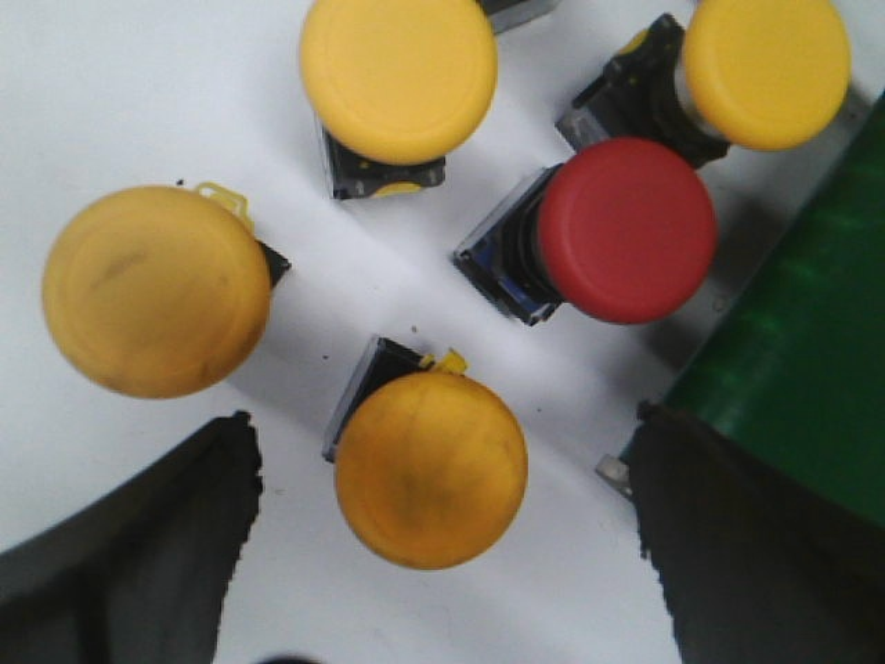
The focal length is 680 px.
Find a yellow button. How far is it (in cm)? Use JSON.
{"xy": [397, 72], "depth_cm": 12.9}
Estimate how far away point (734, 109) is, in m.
0.143
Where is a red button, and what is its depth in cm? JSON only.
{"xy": [625, 215], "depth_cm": 13.8}
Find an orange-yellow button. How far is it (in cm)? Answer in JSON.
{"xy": [432, 462], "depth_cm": 13.1}
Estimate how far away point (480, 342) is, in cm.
21.1
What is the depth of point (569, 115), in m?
0.204
